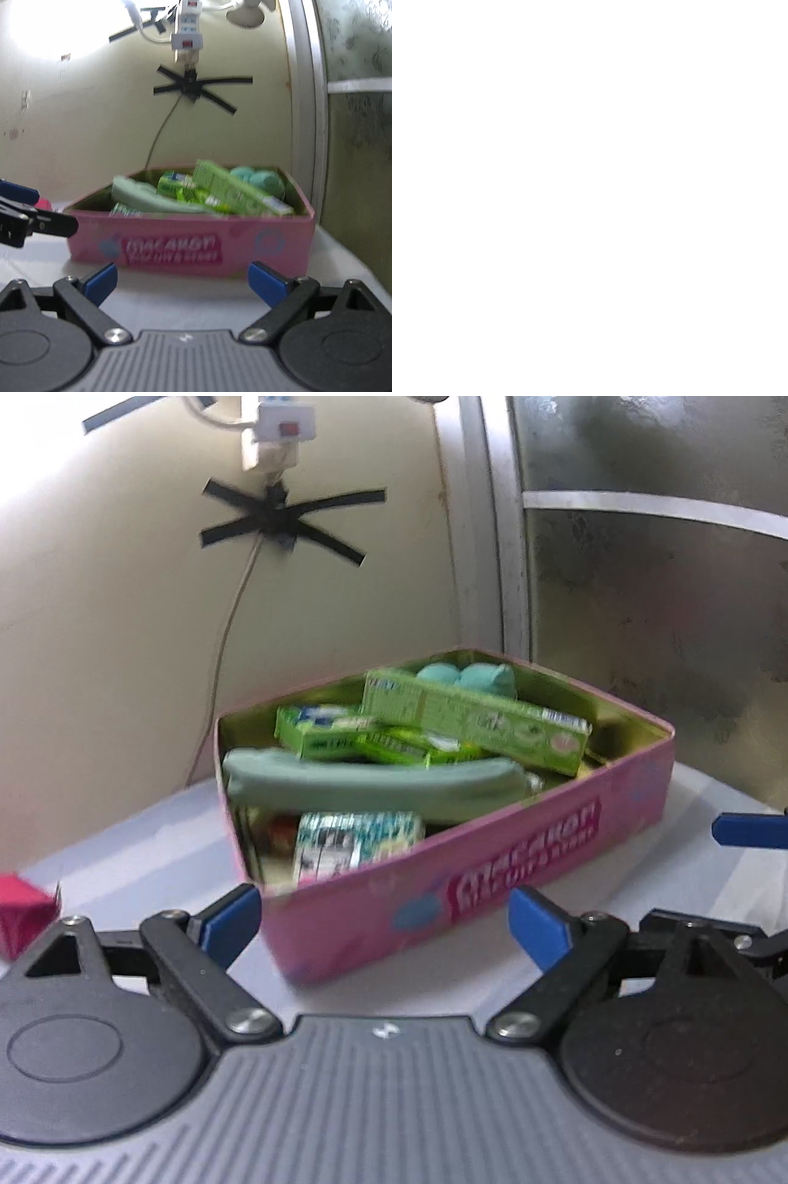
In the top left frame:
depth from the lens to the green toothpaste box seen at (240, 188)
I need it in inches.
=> 13.7
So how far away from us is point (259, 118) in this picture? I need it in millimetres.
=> 550
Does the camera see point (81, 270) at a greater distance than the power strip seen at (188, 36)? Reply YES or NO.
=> NO
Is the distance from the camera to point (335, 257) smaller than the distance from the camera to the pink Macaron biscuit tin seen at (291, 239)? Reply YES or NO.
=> NO
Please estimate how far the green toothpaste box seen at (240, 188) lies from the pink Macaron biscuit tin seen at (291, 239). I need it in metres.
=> 0.151
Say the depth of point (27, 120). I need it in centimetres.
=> 50.7
